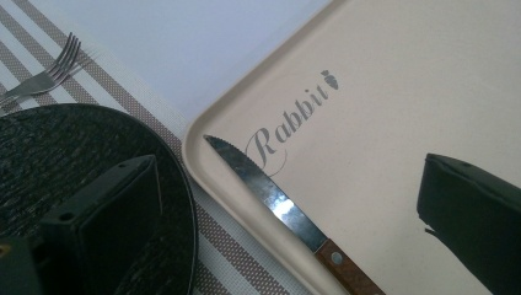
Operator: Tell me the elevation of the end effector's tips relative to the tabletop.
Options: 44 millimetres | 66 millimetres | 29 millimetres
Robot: 66 millimetres
